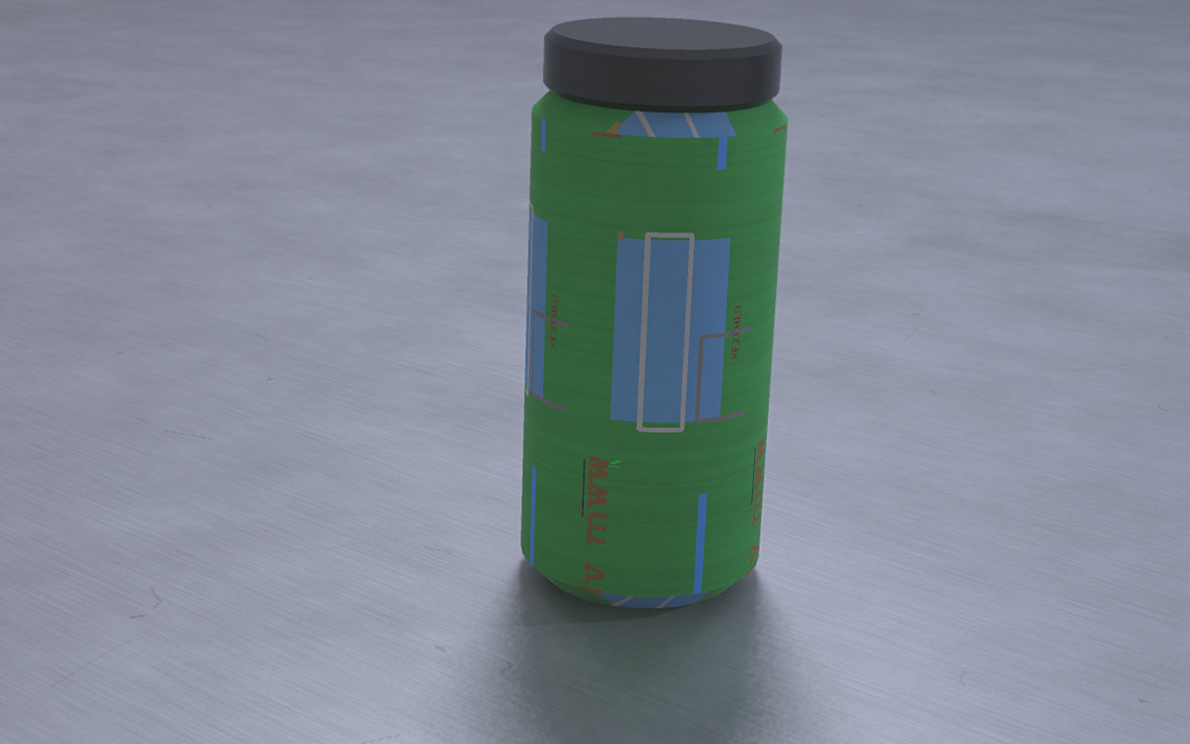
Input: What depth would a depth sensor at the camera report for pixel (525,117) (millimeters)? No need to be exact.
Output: 1144
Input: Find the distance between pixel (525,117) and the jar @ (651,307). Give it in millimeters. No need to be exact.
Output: 693
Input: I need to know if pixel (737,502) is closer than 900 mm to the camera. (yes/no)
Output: Yes
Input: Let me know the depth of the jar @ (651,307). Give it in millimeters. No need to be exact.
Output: 466
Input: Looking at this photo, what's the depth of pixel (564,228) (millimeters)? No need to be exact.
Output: 470
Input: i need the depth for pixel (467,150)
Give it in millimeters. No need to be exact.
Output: 1046
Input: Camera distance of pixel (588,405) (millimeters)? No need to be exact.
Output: 478
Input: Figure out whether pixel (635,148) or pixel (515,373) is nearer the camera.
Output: pixel (635,148)
